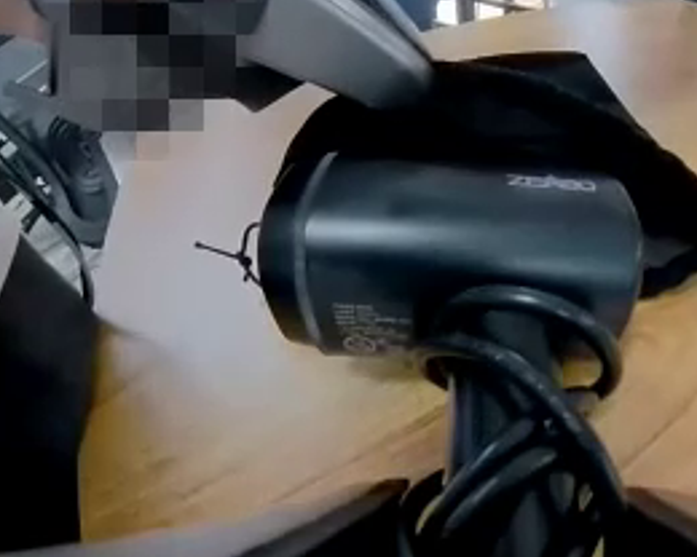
In this picture, how far from the camera is the surface at (320,518)? Reply in plain English.

Close to 8.9 cm.

Tell me if the hair dryer at pixel (454,258) is nearer to the camera than 23 cm. (Y/N)

Y

I want to know how far the hair dryer at pixel (454,258) is from the surface at (376,320). Reply in plain English.

Around 3.2 cm, point to point.

